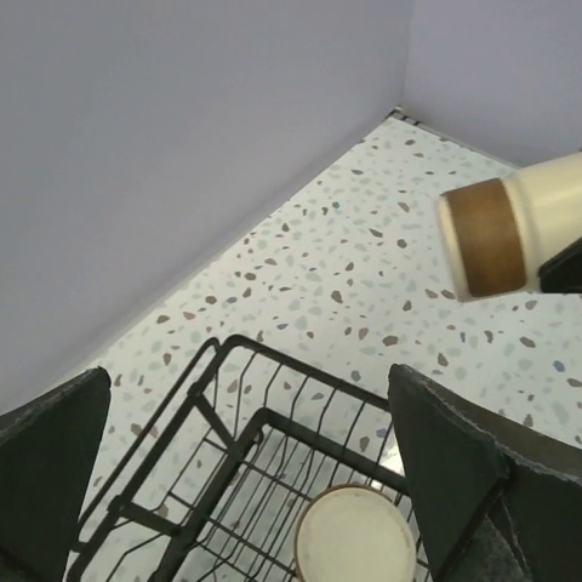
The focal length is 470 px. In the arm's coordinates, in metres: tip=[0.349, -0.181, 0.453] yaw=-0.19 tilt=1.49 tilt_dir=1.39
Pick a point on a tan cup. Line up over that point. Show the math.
Tan cup: pixel (503, 224)
Where the gripper would land: (327, 565)
Error right in the image ≈ 0.120 m
Error up in the image ≈ 0.103 m
Image right, in the arm's axes = (cos(yaw), sin(yaw)) = (cos(-0.19), sin(-0.19)) = (0.982, -0.189)
Image up, in the arm's axes = (-sin(yaw), cos(yaw)) = (0.189, 0.982)
Move = error right · image right + error up · image up = 0.120 · (0.982, -0.189) + 0.103 · (0.189, 0.982) = (0.137, 0.078) m
Target = tip + move = (0.349, -0.181) + (0.137, 0.078) = (0.486, -0.103) m
Distance to move = √(0.137² + 0.078²) = 0.158 m
Lined up before the move (within 0.02 m)? 0.158 ≥ 0.02, so no
